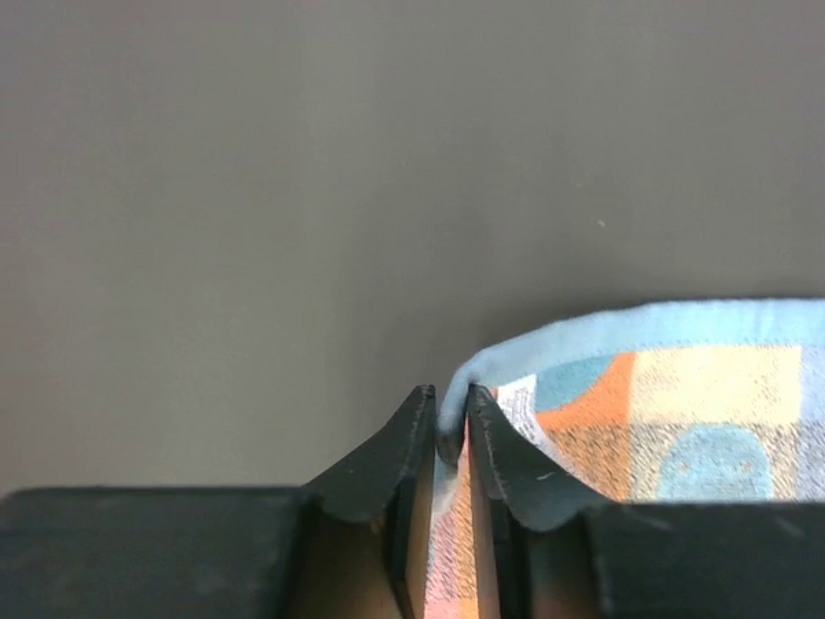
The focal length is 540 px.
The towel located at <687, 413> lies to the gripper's right.
